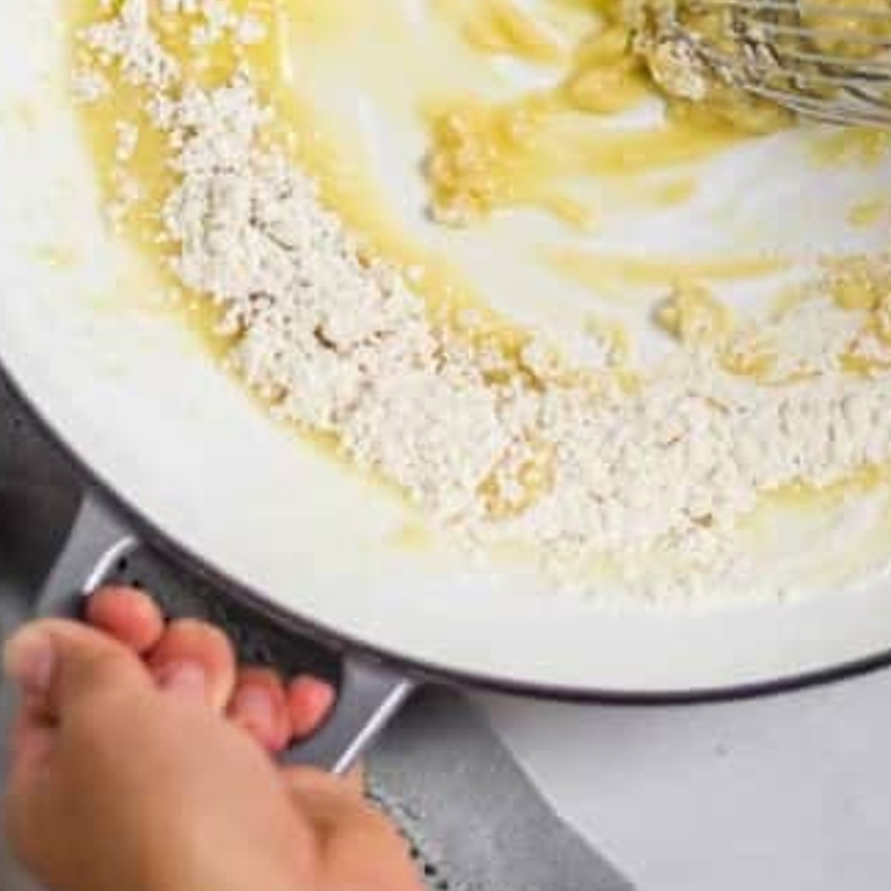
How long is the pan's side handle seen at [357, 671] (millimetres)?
68 millimetres
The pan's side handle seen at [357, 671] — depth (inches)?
29.3 inches
